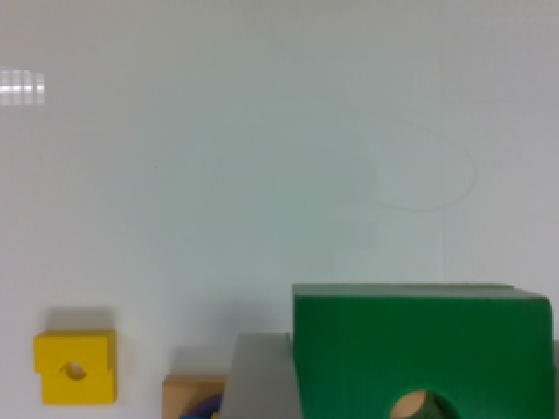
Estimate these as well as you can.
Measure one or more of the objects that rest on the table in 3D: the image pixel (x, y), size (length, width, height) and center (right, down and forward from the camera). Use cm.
1. yellow block: [79, 367], [5.2, 5.1, 1.7], [-13.6, 10.6, 36.6] cm

